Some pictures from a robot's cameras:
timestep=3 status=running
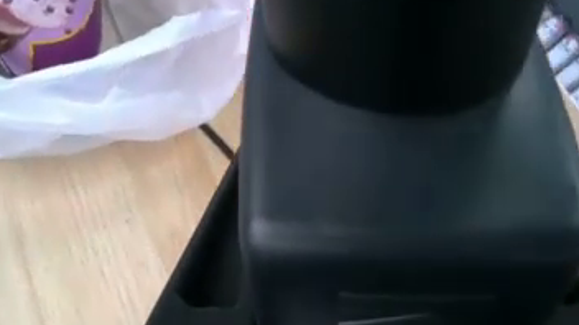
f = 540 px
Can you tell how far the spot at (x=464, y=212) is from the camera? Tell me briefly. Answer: It's 5.6 centimetres away.
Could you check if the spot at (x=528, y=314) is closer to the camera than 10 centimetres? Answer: yep
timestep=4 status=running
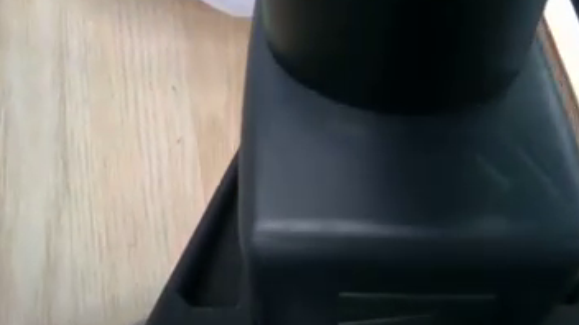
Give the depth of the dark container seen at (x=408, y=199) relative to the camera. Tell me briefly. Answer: Looks like 5.7 centimetres.
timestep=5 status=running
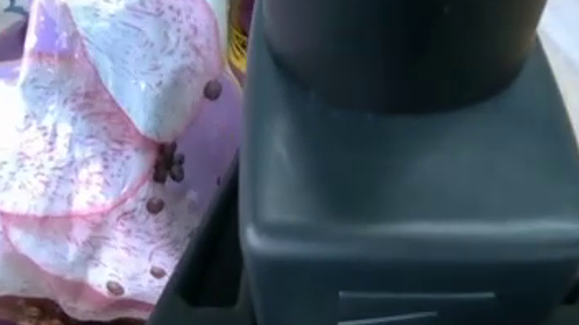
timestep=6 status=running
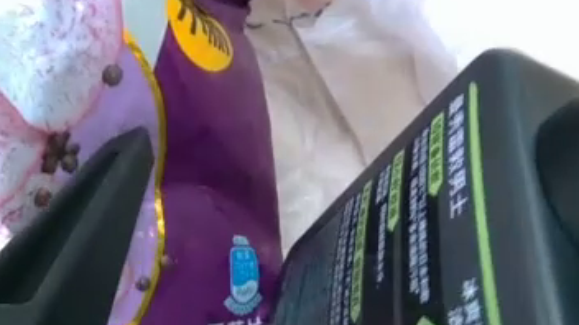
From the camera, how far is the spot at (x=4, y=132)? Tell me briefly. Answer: Close to 10.3 centimetres.
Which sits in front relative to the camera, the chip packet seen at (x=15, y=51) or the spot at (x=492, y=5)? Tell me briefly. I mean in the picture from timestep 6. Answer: The chip packet seen at (x=15, y=51) is nearer the lens.
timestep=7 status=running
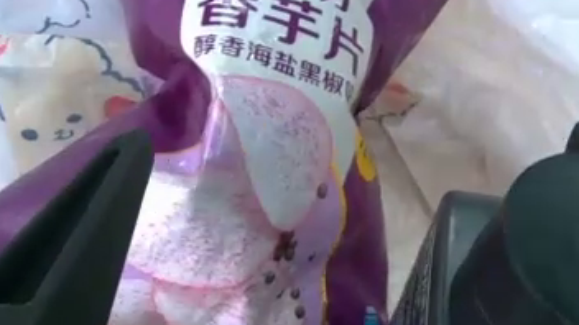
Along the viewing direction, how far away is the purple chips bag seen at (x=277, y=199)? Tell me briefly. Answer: It's roughly 14.5 centimetres from the lens.
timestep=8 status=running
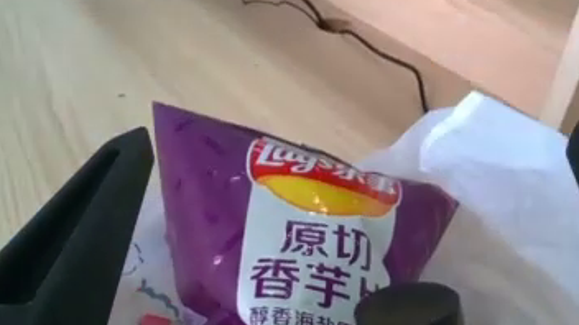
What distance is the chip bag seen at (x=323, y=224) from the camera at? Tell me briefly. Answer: Somewhere near 20.0 centimetres.
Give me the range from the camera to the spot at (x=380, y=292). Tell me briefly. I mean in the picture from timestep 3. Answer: Roughly 6.0 centimetres.
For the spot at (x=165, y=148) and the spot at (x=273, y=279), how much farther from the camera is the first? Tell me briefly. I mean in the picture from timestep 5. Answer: Around 6.6 centimetres deeper.
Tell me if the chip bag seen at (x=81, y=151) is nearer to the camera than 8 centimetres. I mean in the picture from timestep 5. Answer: nope
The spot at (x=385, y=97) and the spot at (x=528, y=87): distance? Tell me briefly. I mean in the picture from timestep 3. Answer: About 1.9 centimetres, straight-line.
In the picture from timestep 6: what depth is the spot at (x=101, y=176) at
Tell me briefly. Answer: 10.4 centimetres from the camera.
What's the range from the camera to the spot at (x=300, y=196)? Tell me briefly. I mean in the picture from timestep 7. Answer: 14.9 centimetres from the camera.
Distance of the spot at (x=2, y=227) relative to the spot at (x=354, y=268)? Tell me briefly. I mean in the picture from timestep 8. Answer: Approximately 27.8 centimetres.
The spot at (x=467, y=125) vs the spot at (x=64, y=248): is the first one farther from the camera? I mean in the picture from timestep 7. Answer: yep
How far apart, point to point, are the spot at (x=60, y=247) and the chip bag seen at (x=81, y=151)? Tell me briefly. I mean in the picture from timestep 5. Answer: Approximately 2.3 centimetres.
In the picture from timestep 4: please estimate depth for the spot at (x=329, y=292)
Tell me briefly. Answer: 6.1 centimetres, roughly.
